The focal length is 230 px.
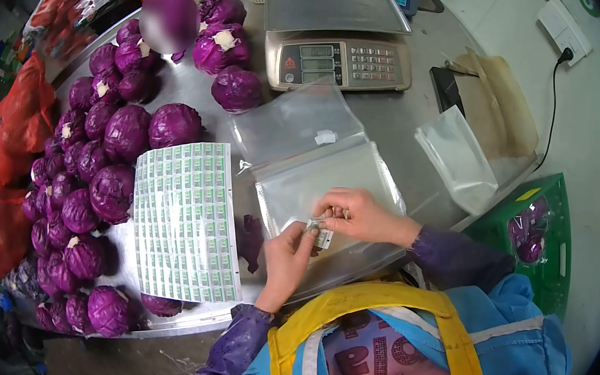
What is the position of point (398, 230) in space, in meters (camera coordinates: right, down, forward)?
(0.135, 0.058, 0.292)

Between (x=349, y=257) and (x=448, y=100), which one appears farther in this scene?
(x=448, y=100)

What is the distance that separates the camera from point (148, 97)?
501mm

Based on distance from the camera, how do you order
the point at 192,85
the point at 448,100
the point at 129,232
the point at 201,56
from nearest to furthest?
1. the point at 201,56
2. the point at 129,232
3. the point at 192,85
4. the point at 448,100

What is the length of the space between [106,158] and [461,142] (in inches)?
33.57

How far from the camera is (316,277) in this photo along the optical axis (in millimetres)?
443

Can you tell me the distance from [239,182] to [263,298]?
253 mm

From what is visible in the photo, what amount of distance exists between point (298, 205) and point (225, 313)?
0.924 feet

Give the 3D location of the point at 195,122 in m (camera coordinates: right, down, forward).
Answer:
(-0.215, -0.134, 0.433)

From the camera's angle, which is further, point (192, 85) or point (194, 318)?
point (192, 85)

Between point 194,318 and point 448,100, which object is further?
point 448,100

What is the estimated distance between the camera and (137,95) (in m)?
0.46

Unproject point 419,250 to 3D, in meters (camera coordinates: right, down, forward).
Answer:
(0.165, 0.087, 0.280)

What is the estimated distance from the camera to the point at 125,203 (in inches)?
14.70

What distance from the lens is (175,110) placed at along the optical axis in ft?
1.27

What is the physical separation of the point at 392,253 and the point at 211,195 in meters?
0.37

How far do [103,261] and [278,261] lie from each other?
472 mm

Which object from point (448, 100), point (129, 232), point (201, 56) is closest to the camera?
point (201, 56)

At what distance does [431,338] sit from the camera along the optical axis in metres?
0.16

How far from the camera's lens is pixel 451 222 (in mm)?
434

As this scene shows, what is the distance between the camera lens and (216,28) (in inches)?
15.40

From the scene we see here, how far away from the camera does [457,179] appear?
1.511 ft

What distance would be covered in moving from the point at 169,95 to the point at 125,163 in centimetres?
22.2
